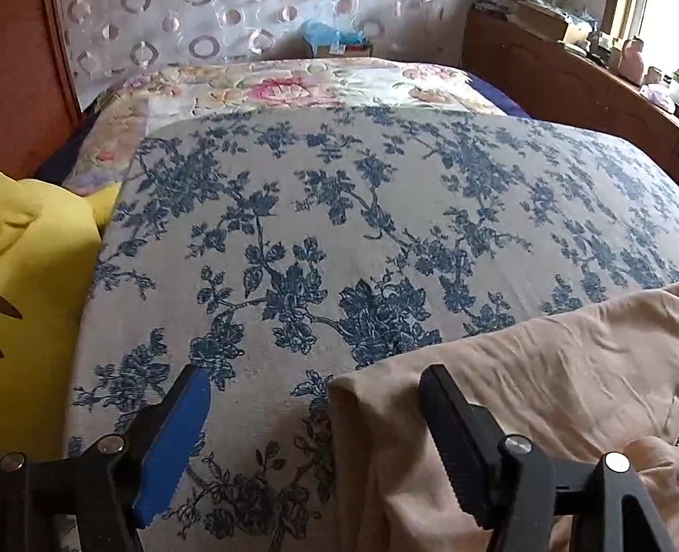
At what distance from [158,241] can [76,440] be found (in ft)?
0.379

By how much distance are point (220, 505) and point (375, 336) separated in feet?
0.309

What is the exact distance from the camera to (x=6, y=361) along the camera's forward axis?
0.729 ft

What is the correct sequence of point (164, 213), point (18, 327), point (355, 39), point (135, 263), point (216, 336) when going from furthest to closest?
point (355, 39), point (18, 327), point (164, 213), point (135, 263), point (216, 336)

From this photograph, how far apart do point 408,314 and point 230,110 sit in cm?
90.7

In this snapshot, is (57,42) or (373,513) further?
(57,42)

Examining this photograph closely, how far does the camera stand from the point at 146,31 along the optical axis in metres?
1.358

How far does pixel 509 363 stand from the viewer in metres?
0.134

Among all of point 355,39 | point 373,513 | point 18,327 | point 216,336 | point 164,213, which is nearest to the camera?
point 373,513

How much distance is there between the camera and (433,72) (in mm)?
1270

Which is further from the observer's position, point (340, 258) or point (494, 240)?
point (494, 240)

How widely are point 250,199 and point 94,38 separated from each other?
1945 mm

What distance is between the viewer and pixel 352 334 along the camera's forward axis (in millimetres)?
159

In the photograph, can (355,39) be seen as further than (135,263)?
Yes

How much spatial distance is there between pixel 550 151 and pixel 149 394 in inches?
14.78

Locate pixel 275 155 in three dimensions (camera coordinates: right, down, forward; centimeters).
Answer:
(-4.5, -8.6, 25.1)

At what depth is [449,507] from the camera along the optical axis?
97mm

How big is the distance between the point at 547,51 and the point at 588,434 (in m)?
1.911

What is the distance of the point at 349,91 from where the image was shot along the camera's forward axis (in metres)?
1.031

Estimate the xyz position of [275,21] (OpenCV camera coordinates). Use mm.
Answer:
(-306, -1310, 1554)

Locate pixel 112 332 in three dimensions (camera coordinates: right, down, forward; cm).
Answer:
(-10.3, 2.6, 14.5)

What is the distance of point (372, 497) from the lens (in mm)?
102

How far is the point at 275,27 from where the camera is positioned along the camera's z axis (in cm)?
158.0
